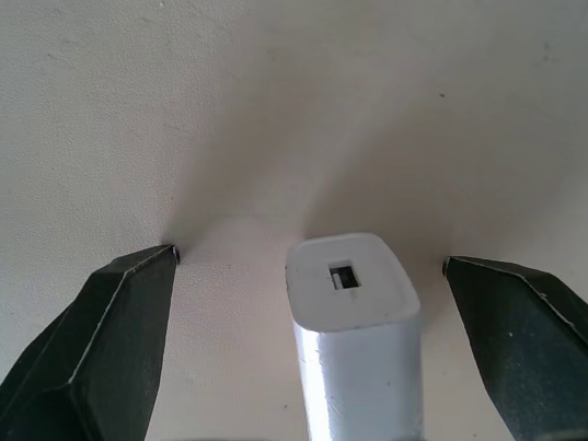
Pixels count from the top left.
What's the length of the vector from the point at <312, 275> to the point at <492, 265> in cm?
I'd say 4 cm.

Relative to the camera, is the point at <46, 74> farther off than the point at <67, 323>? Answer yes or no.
Yes.

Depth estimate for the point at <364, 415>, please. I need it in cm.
8 cm, roughly.

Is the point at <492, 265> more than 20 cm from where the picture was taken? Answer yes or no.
No.

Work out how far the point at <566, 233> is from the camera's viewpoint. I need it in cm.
I'd estimate 11 cm.

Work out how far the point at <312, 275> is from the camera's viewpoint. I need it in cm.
About 8 cm.

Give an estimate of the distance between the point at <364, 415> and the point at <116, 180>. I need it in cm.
I get 7 cm.

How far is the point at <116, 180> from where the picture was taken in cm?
Its depth is about 10 cm.

